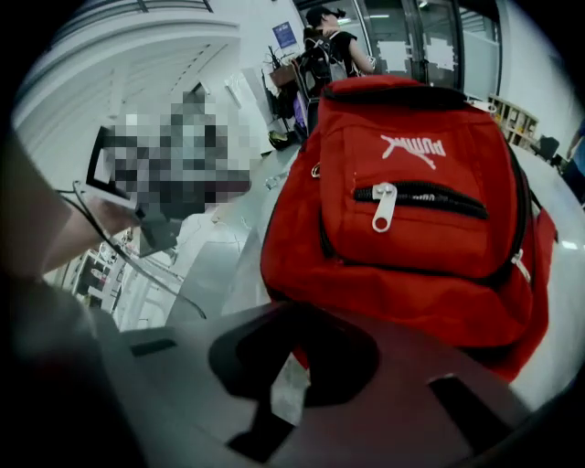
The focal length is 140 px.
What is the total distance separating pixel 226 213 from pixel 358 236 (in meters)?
2.143

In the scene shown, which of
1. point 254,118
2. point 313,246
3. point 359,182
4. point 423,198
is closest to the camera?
point 423,198

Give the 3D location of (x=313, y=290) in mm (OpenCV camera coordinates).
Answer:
(13, 47, 111)

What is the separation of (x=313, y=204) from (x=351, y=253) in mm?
88

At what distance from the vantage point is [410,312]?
75mm

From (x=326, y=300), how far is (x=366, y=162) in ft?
0.421

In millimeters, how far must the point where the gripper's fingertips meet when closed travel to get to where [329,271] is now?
40

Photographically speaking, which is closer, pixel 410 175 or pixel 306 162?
pixel 410 175

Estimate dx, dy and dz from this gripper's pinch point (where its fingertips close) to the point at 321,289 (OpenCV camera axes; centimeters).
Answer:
(2.6, -0.8, 0.1)

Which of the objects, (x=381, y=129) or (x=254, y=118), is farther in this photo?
(x=254, y=118)

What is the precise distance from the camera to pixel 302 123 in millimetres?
1861

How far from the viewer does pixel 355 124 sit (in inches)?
5.17

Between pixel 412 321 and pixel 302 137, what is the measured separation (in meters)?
2.609

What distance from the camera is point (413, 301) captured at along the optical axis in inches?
2.96

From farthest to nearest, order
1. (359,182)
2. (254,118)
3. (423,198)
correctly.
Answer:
(254,118) > (359,182) > (423,198)

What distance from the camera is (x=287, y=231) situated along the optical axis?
16.6cm

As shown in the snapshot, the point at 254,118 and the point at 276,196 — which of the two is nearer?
the point at 276,196

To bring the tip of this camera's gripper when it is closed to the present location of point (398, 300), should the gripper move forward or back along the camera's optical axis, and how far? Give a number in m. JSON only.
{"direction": "back", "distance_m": 0.026}

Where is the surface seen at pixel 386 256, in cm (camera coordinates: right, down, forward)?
(6.9, 1.7, 9.6)

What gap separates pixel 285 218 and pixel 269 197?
0.107m

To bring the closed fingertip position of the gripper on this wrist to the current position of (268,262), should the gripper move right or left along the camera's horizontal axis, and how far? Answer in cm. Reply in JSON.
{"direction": "left", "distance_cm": 2.5}

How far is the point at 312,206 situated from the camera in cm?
17.6

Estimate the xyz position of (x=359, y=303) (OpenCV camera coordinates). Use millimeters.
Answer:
(48, 54, 96)

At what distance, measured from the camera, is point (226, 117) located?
2062 mm

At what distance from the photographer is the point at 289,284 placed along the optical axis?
0.396 feet

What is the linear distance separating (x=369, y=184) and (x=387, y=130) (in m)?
0.093

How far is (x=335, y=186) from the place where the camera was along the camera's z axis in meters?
0.132
